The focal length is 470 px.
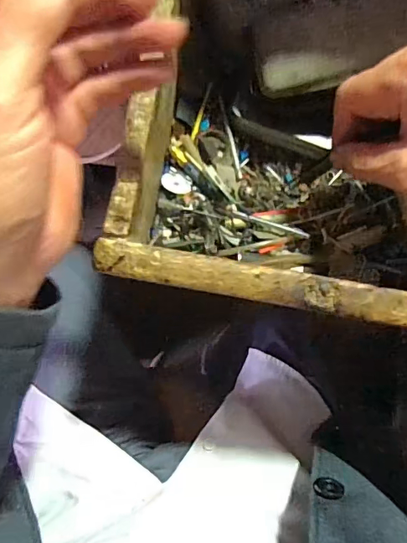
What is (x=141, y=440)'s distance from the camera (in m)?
0.45

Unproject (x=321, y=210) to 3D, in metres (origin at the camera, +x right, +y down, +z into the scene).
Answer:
(0.091, -0.047, 0.364)

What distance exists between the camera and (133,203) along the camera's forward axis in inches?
10.70

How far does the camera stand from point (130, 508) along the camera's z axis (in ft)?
1.27

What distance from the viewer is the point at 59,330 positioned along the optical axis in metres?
0.46

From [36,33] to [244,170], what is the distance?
22.4 centimetres

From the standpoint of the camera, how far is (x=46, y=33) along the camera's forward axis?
0.17 m

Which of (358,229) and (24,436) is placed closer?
(358,229)

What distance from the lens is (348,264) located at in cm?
34.9

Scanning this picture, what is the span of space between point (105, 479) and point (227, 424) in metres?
0.12

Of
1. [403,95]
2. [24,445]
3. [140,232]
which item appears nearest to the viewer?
[403,95]

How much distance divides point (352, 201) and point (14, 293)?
25.8 cm

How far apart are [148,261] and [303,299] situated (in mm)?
88

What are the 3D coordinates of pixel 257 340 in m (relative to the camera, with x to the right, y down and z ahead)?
(0.092, 0.118, 0.800)

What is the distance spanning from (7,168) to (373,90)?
0.19 metres

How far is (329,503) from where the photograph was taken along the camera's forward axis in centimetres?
31.7

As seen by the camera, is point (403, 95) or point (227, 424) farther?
point (227, 424)

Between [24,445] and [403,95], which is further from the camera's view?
[24,445]

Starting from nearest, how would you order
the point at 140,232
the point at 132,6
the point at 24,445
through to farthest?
the point at 132,6 < the point at 140,232 < the point at 24,445

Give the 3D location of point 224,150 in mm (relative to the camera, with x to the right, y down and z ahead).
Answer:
(16, -93, 365)

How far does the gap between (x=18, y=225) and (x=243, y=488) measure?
327 mm

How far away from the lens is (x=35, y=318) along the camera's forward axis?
229 mm

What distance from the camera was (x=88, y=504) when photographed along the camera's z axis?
0.39m
